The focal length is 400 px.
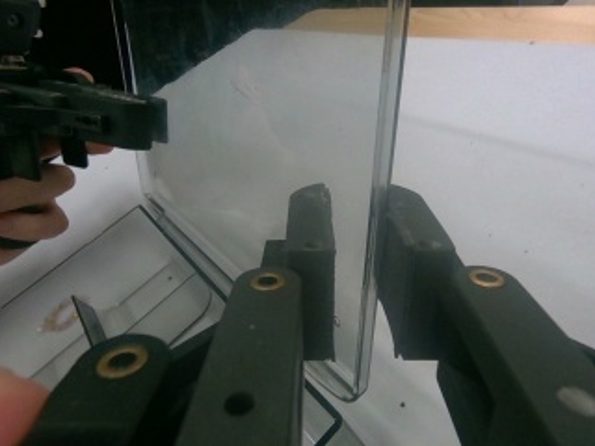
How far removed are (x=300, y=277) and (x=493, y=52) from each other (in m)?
0.30

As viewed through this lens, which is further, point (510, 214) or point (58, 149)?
point (58, 149)

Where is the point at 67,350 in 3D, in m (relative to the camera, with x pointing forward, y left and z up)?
(0.238, 0.131, -0.073)

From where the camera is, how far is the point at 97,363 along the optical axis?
60 millimetres

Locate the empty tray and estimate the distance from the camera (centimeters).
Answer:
(116, 279), 24.4 centimeters

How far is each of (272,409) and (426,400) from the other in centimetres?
12.0

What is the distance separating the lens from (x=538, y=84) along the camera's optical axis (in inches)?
9.82

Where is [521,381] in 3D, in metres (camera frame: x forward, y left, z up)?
(0.048, -0.028, -0.020)

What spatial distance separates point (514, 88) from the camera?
256 mm

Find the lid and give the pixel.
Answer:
(264, 121)

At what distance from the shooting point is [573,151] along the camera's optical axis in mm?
201

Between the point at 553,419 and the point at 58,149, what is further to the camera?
the point at 58,149

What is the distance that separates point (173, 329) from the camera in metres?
0.22

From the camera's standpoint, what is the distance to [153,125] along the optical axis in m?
0.22

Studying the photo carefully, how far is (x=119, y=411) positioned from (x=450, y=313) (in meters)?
0.05

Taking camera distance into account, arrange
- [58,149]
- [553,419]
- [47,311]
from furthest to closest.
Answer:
[58,149] → [47,311] → [553,419]

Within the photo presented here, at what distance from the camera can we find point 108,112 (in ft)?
0.68

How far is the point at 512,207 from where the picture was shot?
19.1cm

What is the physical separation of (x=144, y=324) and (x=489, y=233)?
190 millimetres
